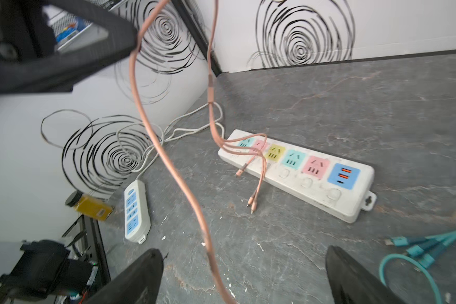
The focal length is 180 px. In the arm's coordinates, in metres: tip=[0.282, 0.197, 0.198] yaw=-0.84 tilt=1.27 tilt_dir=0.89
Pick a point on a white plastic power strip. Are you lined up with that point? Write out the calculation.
White plastic power strip: pixel (329, 181)
Going straight down, the gripper lands at: (309, 299)
Gap right in the picture ~ 0.069 m
Gap up in the picture ~ 0.125 m
Picture right, in the arm's axes = (cos(yaw), sin(yaw)) = (cos(-0.84), sin(-0.84)) = (0.667, -0.745)
Picture up, in the arm's axes = (-sin(yaw), cos(yaw)) = (0.745, 0.667)
Move = gap right * picture right + gap up * picture up = 0.069 * (0.667, -0.745) + 0.125 * (0.745, 0.667) = (0.139, 0.032) m
Target = tip + move = (0.282, 0.197) + (0.139, 0.032) = (0.421, 0.229) m
Distance to move = sqrt(0.139**2 + 0.032**2) = 0.143 m
Lined up (within 0.02 m)? 0.143 >= 0.02, so no
